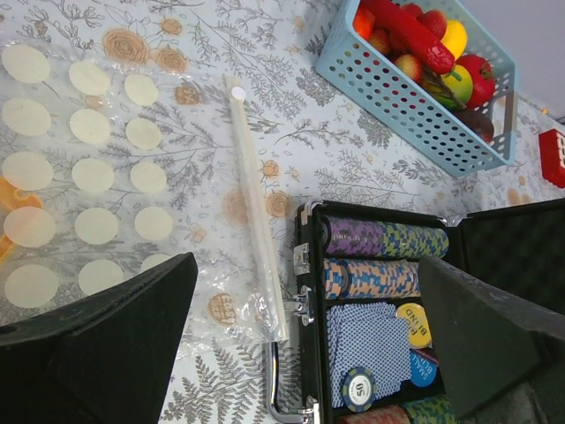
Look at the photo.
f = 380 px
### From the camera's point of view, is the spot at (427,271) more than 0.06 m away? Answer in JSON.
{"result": true}

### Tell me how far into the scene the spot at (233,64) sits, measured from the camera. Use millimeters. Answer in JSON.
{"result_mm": 416}

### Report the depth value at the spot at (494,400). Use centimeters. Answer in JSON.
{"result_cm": 8.3}

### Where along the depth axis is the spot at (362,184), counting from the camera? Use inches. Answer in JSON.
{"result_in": 18.1}

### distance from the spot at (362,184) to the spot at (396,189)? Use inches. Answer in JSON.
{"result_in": 2.3}

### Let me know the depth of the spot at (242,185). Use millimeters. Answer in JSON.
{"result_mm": 376}

